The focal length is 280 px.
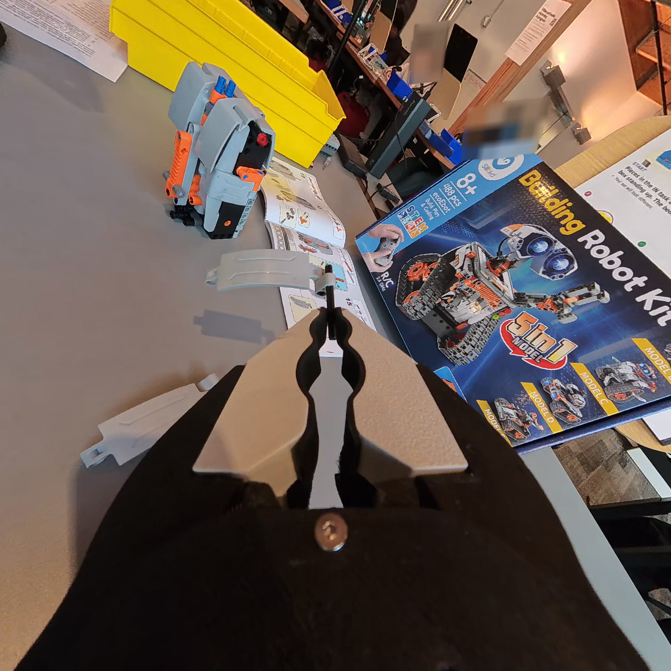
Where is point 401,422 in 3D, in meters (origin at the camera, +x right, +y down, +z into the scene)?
(0.018, 0.023, 0.075)

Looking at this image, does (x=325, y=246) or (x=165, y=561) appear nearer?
(x=165, y=561)

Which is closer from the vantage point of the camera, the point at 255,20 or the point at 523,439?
the point at 523,439

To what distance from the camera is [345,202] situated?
525 millimetres

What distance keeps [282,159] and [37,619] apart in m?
0.543

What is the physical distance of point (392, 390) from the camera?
0.281 feet

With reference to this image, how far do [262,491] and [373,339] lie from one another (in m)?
0.066

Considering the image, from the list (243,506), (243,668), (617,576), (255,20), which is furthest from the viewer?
(255,20)

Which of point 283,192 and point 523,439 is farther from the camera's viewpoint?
point 283,192

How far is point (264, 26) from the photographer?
482mm

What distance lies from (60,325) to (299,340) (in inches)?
6.42

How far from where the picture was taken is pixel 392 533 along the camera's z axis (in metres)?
0.050

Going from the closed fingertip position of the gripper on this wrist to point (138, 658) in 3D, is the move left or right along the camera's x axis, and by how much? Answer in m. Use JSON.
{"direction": "left", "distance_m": 0.025}

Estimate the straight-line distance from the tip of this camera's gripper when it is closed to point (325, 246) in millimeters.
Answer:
249

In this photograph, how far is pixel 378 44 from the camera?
273.6cm

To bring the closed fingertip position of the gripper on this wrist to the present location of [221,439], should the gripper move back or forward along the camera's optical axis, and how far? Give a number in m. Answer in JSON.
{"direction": "back", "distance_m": 0.082}

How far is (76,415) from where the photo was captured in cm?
15.1

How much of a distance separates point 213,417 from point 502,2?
25.820 ft

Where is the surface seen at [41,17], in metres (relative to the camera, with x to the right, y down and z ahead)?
(-0.325, -0.351, 0.311)

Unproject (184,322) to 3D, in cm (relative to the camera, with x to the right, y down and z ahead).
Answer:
(-11.5, -1.0, 21.4)

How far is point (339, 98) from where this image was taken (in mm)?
3332

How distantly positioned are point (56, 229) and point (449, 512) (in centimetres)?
28.3

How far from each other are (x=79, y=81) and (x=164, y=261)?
0.243 meters

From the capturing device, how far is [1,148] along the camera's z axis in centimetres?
20.6

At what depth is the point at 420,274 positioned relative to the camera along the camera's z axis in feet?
1.126

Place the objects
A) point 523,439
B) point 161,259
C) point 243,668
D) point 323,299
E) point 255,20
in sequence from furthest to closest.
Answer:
point 255,20 → point 323,299 → point 523,439 → point 161,259 → point 243,668

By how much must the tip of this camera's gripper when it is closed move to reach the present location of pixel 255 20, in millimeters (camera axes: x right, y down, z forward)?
(-133, -519, 322)
